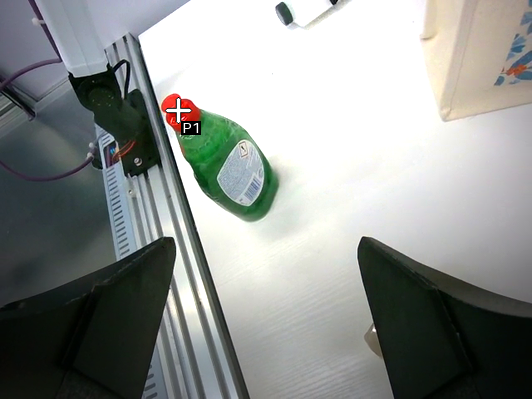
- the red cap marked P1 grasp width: 1.4 inches
